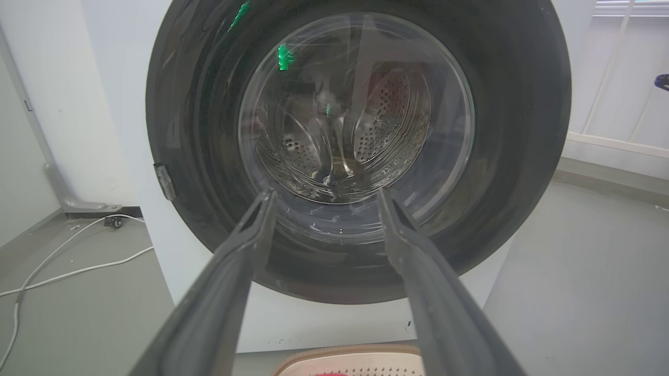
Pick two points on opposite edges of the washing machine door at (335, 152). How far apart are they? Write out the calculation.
Actual size ≈ 49.1 cm
Endpoints: (151, 152), (561, 152)
Size in the image = 561 - 151 = 410 px
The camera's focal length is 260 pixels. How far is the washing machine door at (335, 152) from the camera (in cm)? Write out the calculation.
Distance from the camera = focal length · actual size / size in the image = 260 · 49.1 / 410 = 31.1 cm
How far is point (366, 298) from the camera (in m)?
0.41
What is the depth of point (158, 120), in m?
0.29
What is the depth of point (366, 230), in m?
0.42
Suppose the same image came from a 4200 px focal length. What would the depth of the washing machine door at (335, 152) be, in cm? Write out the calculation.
Distance from the camera = focal length · actual size / size in the image = 4200 · 49.1 / 410 = 503.0 cm
